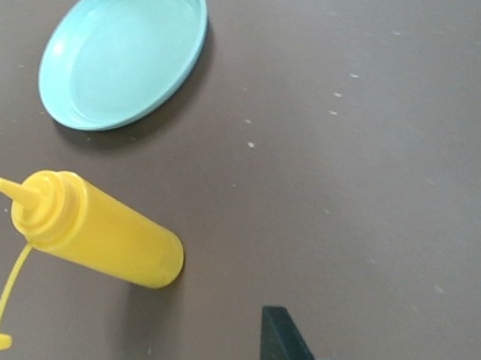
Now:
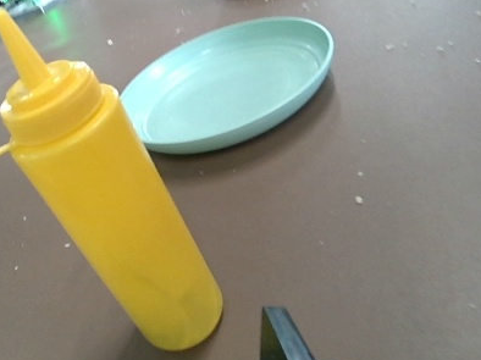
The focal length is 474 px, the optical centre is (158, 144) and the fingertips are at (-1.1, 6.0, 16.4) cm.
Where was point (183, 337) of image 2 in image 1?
[166, 280]
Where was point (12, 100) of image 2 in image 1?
[24, 222]
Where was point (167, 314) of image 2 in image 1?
[154, 275]
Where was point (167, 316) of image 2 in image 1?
[154, 276]
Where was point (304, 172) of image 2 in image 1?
[208, 126]
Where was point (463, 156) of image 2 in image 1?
[312, 95]
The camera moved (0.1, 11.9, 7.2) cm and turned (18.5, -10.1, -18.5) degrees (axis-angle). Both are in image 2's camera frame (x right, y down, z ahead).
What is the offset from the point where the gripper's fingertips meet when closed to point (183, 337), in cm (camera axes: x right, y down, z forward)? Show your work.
Same point in image 1: (166, 280)
Lens distortion: small
Corrected for the turn = (166, 280) rotated by (-18.5, 10.1, 18.5) degrees = (179, 479)
Shift in y = 479 - 337 = 142 px
Pixels from centre = 479 - 144 = 335 px
Depth = (focal length * move down - pixels from centre * move ahead) / shift = (474 * 11.9 - 335 * 7.2) / 142 = (5640.6 - 2412) / 142 = 3228.6 / 142 = 22.7 cm
Right of the camera = (x - centre x) * depth / focal length = (183 - 158) * 22.7 / 474 = 1.2 cm
Down from the camera = (y - centre y) * depth / focal length = (337 - 144) * 22.7 / 474 = 9.2 cm
Offset = (right, down, depth) - fingertips = (1.2, 9.2, 22.7) - (-1.1, 6.0, 16.4) = (2.3, 3.2, 6.3) cm
Would the fingertips close on that exact spot? no
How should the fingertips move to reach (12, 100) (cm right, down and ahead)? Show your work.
Same point in image 1: (24, 222)
Lens distortion: small
Corrected for the turn = (24, 222) rotated by (-18.5, 10.1, 18.5) degrees = (57, 347)
Shift in y = 347 - 100 = 247 px
Pixels from centre = 347 - 144 = 203 px
Depth = (focal length * move down - pixels from centre * move ahead) / shift = (474 * 11.9 - 203 * 7.2) / 247 = (5640.6 - 1461.6) / 247 = 4179 / 247 = 16.9 cm
Right of the camera = (x - centre x) * depth / focal length = (12 - 158) * 16.9 / 474 = -5.2 cm
Down from the camera = (y - centre y) * depth / focal length = (100 - 144) * 16.9 / 474 = -1.6 cm
Offset = (right, down, depth) - fingertips = (-5.2, -1.6, 16.9) - (-1.1, 6.0, 16.4) = (-4.1, -7.6, 0.5) cm
Would the fingertips close on that exact spot? no
